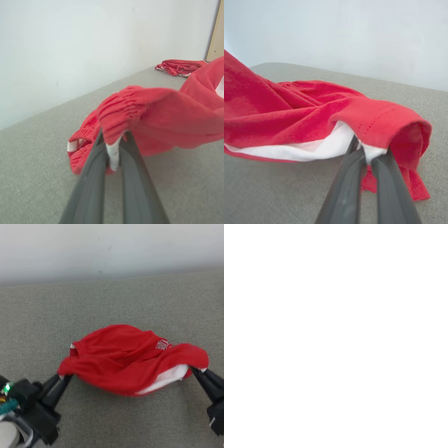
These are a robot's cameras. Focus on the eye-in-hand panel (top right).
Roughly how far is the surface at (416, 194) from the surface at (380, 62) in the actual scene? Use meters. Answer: 0.501 m
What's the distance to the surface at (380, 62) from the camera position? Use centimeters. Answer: 58.3 cm
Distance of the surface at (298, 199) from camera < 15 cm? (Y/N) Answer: N
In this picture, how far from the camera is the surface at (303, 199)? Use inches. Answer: 8.0 in
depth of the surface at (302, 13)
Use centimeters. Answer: 69.9 cm
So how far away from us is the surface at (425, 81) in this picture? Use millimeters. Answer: 508 mm
